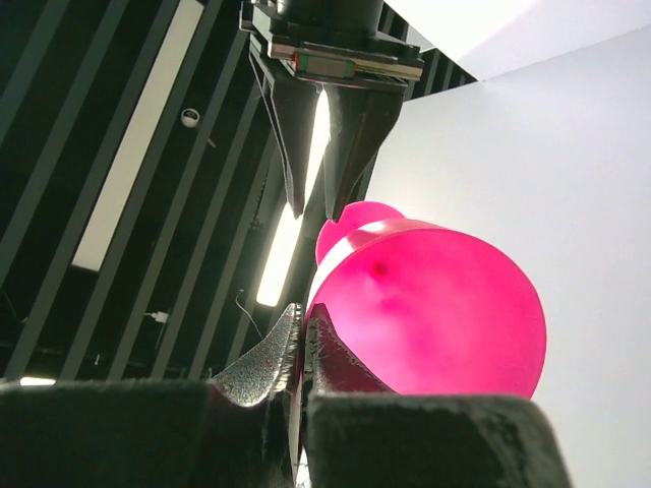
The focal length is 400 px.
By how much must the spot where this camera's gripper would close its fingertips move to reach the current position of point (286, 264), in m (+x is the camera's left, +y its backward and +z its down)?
(0.201, -1.730, 0.057)

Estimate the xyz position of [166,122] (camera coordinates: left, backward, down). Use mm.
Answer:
(652, -1561, -496)

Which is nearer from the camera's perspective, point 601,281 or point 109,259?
point 601,281

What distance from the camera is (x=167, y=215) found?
1.577 meters

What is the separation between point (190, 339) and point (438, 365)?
1.655 meters

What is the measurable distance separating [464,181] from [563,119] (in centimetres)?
22.3

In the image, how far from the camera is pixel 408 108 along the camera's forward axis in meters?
1.127

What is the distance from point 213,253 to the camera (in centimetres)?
172.4

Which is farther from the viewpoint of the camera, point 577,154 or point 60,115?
point 60,115

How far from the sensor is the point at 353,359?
93 millimetres

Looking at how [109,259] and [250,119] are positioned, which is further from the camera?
[250,119]

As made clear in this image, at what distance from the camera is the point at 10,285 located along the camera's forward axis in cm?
128.1

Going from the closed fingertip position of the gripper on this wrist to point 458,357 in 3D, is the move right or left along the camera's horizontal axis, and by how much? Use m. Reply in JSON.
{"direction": "right", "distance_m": 0.065}

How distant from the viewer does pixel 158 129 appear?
154.3 cm

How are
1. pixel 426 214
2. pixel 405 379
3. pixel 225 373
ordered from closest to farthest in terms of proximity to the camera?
pixel 225 373
pixel 405 379
pixel 426 214

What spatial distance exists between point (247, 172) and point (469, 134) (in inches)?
44.61

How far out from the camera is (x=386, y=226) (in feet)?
0.518

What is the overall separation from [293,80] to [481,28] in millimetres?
762

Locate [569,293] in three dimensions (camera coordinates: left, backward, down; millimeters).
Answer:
(-394, -648, 76)

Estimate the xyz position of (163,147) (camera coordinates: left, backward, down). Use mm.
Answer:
(663, -1560, -395)

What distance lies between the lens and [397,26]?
8.240ft

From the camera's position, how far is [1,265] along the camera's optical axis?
4.134ft

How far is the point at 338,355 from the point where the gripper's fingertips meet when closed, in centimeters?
5.4

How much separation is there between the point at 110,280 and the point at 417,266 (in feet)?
4.998

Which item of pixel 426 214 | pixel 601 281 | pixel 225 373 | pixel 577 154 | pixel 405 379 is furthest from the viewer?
pixel 426 214

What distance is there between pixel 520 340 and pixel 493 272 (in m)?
0.029

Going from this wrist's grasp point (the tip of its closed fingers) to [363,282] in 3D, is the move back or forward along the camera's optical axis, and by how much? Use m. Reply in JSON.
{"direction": "forward", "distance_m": 0.050}
